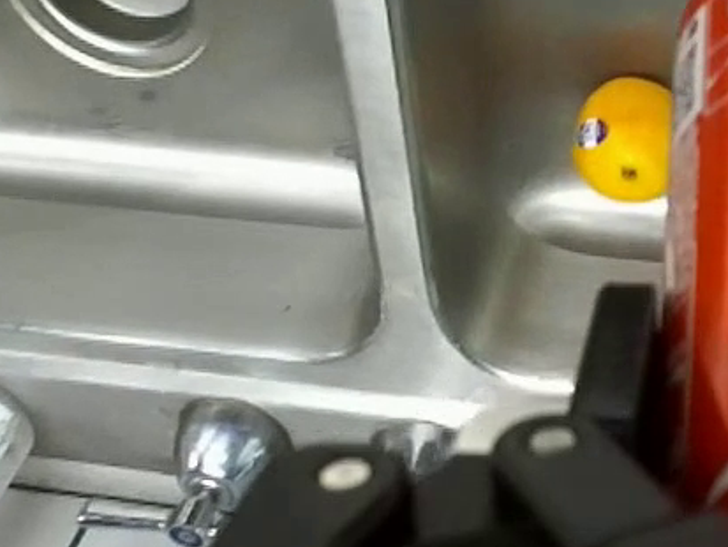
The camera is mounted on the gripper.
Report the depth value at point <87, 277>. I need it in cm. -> Roughly 72.8 cm.
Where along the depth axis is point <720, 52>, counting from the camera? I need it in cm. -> Roughly 16.0 cm.
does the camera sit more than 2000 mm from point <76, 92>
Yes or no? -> No.
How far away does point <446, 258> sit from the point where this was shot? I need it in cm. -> Roughly 61.1 cm.
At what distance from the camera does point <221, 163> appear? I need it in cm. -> Roughly 73.2 cm.
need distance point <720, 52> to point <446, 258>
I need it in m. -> Roughly 0.451 m.
